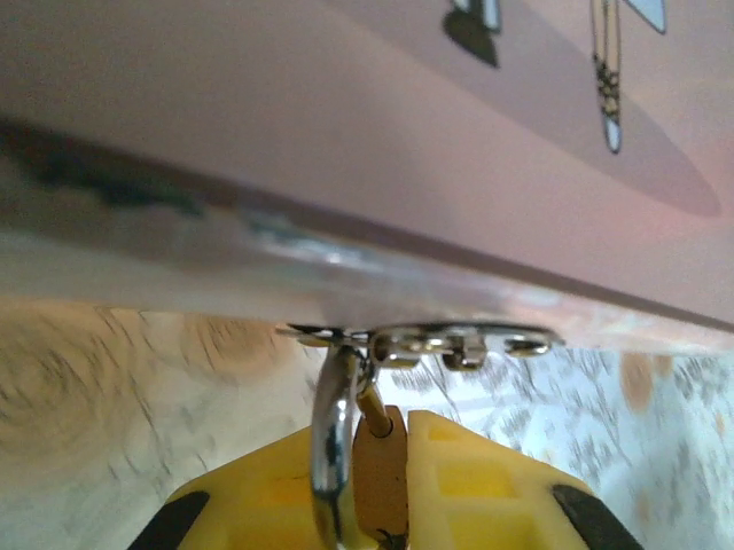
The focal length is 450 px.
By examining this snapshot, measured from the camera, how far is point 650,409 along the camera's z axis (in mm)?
246

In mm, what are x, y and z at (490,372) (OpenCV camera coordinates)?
(44, 36, 164)

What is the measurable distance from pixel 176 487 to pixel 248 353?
3.2cm

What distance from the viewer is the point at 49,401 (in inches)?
3.30

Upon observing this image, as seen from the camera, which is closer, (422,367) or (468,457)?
(468,457)

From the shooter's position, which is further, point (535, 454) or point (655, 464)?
point (655, 464)

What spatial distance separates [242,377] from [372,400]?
4.1 centimetres

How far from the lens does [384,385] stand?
13.3cm

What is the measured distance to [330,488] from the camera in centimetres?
5.9

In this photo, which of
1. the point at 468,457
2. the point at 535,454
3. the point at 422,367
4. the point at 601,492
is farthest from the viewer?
the point at 601,492

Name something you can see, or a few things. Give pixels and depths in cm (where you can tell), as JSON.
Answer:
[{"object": "metal hasp", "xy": [459, 340]}, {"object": "tiny brass padlock", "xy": [382, 481], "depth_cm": 7.8}, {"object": "pink tin", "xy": [344, 138]}]

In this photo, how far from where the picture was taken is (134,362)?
0.306 feet

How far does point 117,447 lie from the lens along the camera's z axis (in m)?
0.090

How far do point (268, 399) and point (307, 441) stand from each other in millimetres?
35

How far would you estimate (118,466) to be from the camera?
0.089m

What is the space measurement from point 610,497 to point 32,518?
22.5cm

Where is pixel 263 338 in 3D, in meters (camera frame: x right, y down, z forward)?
(-0.027, 0.016, 0.111)

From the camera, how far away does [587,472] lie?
19.8cm
